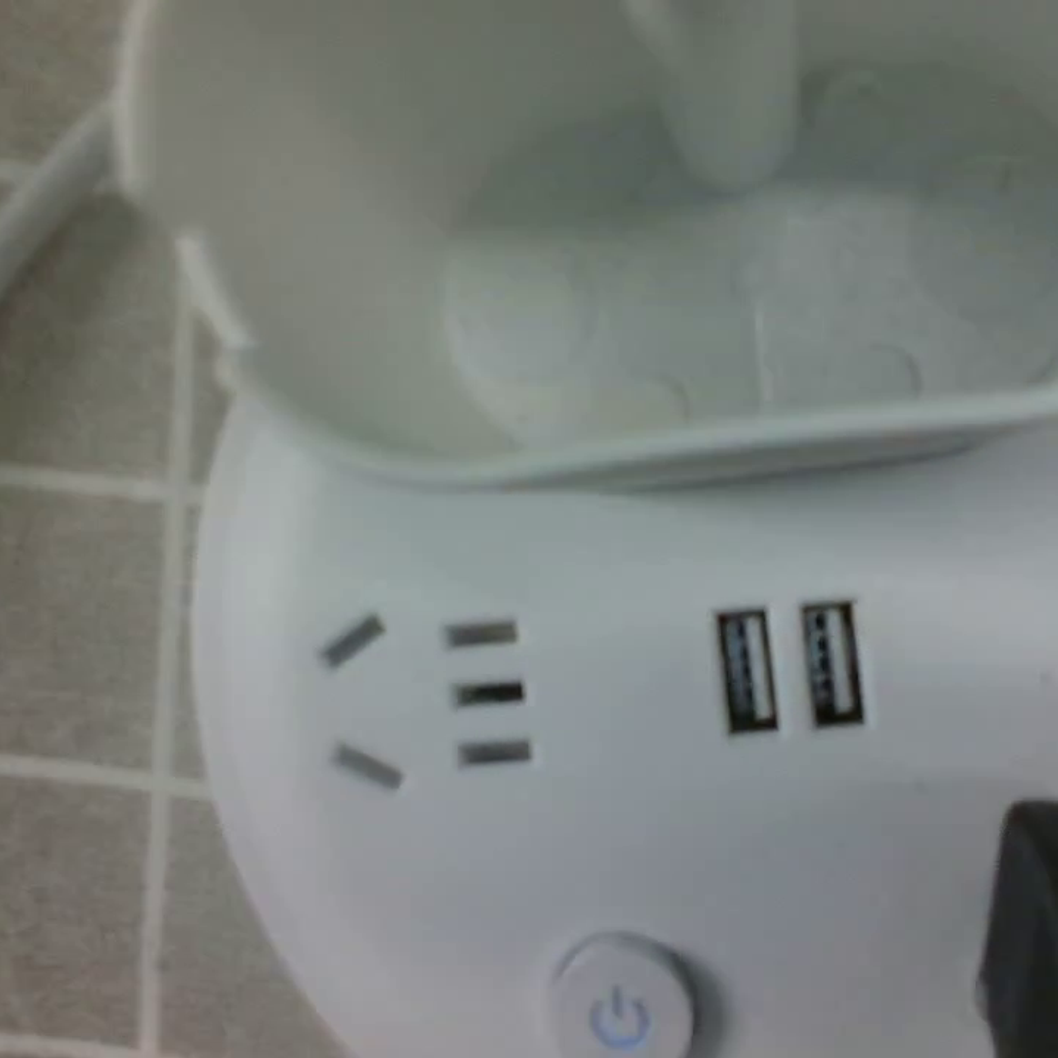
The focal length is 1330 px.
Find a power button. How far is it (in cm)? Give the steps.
Location: (621, 1008)
Edges: (551, 996), (690, 996)
Size in the image = 690 - 551 = 139 px
True size ≈ 1.4 cm
Distance from the camera = focal length · true size / size in the image = 1330 · 1.4 / 139 = 13.4 cm
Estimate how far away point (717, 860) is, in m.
0.136
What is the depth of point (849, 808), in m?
0.133
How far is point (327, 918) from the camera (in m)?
0.144
